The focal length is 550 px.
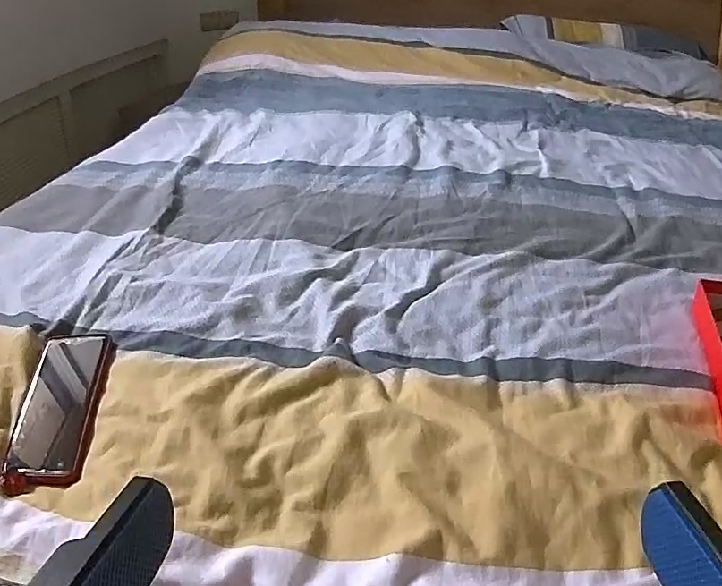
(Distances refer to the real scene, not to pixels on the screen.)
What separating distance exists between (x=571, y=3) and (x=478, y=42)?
0.464 meters

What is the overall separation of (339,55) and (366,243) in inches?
43.08

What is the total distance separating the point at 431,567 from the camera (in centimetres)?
28.6

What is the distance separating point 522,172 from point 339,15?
1361 millimetres

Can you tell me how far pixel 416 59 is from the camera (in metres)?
1.481

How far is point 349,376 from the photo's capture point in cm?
43.2

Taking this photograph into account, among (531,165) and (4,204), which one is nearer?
(531,165)

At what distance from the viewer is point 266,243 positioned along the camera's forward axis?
0.618m

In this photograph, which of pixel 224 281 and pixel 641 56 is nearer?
pixel 224 281

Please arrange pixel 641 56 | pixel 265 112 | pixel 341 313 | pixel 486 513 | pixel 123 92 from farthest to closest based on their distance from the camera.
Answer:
pixel 123 92 > pixel 641 56 > pixel 265 112 > pixel 341 313 > pixel 486 513

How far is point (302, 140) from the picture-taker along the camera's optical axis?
37.36 inches

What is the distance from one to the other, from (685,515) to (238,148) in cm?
93.0

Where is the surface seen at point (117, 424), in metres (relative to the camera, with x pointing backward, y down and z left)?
(-0.402, 0.102, 0.196)

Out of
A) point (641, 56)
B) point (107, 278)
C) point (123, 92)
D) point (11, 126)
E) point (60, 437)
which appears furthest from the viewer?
point (123, 92)

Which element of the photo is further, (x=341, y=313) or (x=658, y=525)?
(x=341, y=313)

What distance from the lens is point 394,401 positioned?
410mm

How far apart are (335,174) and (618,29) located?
1426 millimetres

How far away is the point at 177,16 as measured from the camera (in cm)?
198.5

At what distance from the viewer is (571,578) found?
27.4 centimetres

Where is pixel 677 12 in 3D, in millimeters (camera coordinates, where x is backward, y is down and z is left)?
(-1559, -1037, -1107)

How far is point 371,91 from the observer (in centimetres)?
128.7

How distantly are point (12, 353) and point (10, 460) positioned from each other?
0.418 feet

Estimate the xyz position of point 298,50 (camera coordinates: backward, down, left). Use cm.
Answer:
(-150.7, -71.1, 19.3)
